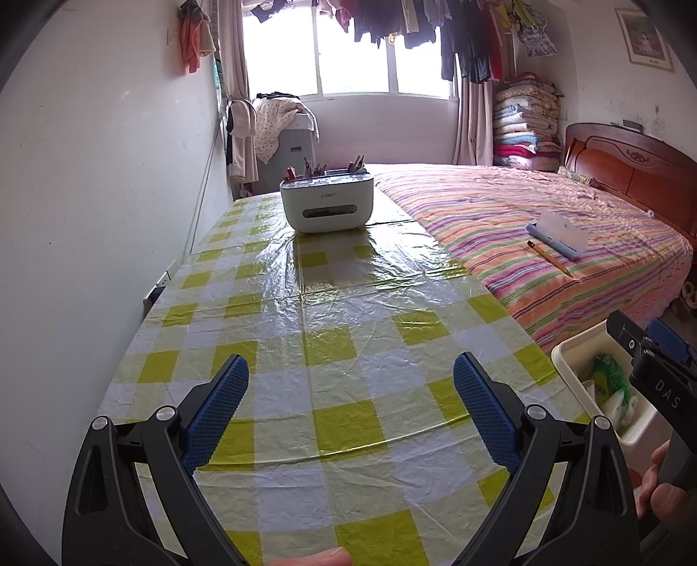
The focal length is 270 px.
I'd like the distance from the camera to pixel column 318, row 56.

192.0 centimetres

Tell me how far it is between the yellow-and-white checked plastic-covered worktop near column 331, row 314 and pixel column 401, row 82.

294.9 centimetres

Find the distance between the yellow-and-white checked plastic-covered worktop near column 331, row 314 and the camera.

35.2 centimetres

